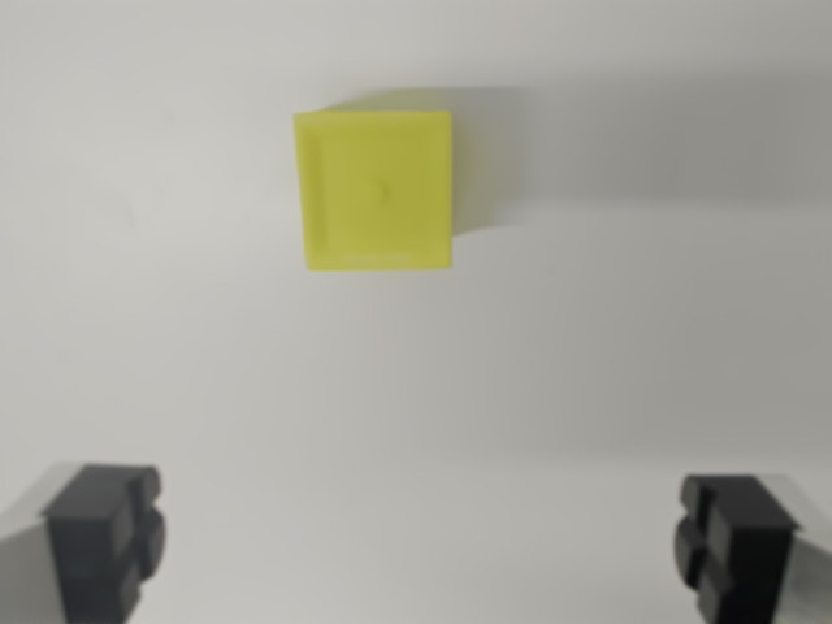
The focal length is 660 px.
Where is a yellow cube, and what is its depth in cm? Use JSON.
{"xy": [377, 185], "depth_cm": 22.9}
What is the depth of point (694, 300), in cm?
29.6
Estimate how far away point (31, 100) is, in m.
0.269
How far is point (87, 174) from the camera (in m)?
0.278
